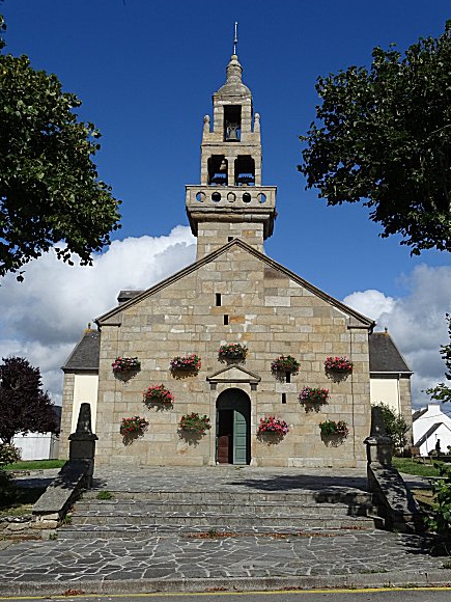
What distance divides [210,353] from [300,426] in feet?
13.4

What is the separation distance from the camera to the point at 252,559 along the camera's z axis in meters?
8.78

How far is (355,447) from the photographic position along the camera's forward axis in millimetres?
20412

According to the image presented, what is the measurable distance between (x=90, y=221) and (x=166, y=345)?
10.4m

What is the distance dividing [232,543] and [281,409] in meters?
11.1

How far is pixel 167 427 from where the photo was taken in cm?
2075

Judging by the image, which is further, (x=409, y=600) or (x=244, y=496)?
(x=244, y=496)

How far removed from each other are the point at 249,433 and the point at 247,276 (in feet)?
18.9

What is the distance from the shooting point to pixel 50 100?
10.8 m

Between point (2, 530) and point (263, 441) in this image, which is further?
point (263, 441)

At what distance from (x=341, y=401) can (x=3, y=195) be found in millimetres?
13994

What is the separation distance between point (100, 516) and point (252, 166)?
20192 mm

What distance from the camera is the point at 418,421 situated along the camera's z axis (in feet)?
184

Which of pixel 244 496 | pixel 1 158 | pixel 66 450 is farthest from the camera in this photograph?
pixel 66 450

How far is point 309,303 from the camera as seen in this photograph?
21.8 m

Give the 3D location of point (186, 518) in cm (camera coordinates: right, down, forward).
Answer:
(-77, 422, 1140)

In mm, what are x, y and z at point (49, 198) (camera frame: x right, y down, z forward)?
(-3201, -1854, 10645)

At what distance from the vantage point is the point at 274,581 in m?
7.61

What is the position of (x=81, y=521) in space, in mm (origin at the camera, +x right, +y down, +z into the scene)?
(-2794, 4271, 11375)

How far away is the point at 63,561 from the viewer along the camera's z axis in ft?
28.7

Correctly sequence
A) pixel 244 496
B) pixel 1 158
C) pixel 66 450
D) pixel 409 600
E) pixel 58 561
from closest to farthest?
pixel 409 600
pixel 58 561
pixel 1 158
pixel 244 496
pixel 66 450

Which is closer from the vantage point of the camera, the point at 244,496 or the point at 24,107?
the point at 24,107

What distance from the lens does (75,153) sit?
11495 millimetres
